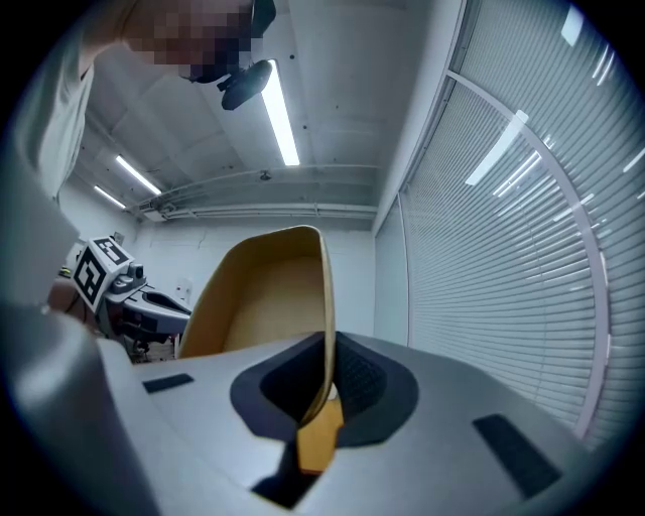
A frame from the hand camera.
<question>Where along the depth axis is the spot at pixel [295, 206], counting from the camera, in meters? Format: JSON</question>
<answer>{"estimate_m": 2.43}</answer>
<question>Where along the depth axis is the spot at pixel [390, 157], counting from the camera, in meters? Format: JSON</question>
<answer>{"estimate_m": 1.61}</answer>
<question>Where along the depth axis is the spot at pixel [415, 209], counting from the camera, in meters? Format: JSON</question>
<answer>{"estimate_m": 1.09}</answer>
